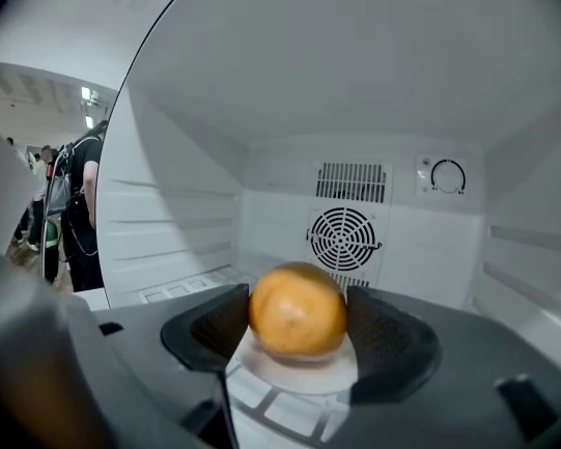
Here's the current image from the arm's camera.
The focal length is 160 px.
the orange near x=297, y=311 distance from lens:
7.9 cm.
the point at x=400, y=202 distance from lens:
16.4 cm.
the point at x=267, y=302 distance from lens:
8.7 cm.
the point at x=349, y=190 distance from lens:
19.5 cm.
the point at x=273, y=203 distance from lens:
25.5 cm.
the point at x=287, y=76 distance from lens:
9.9 cm.
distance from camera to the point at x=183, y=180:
17.4 cm.
